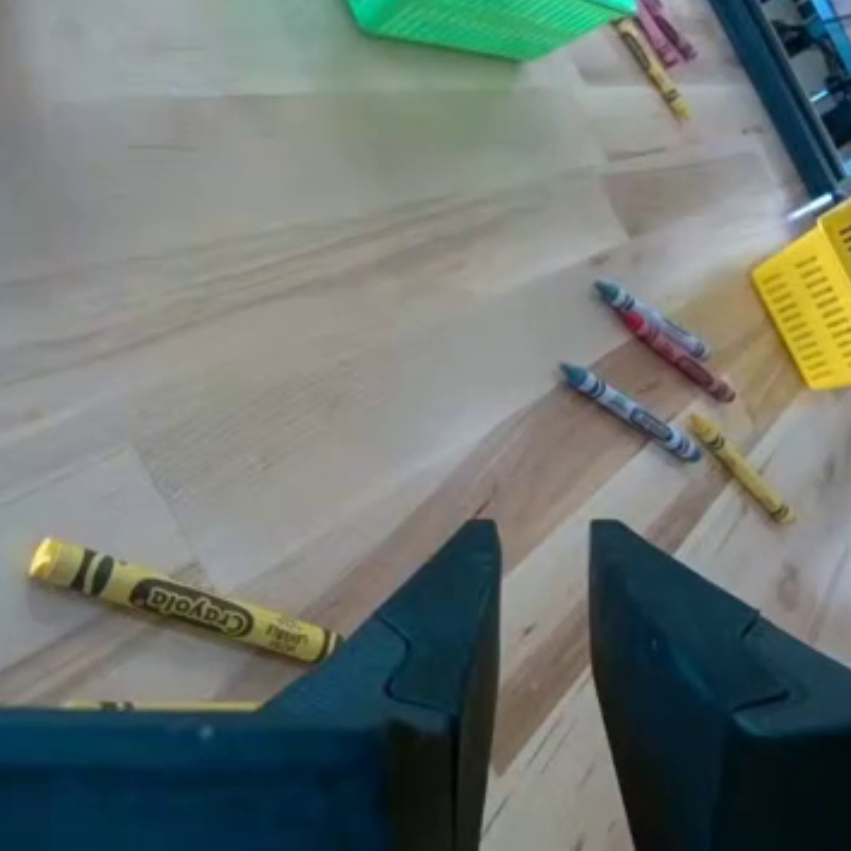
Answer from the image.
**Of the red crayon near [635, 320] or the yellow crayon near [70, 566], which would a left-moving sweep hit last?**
the yellow crayon

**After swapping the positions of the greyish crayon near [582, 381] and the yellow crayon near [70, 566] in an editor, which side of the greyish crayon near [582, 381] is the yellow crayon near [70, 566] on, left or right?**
right

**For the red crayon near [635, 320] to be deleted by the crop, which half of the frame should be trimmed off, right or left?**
right

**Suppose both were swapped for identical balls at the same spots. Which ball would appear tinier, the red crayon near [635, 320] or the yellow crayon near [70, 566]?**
the red crayon

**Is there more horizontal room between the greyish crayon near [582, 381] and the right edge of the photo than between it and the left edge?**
no

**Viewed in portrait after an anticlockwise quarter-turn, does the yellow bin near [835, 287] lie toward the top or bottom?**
top

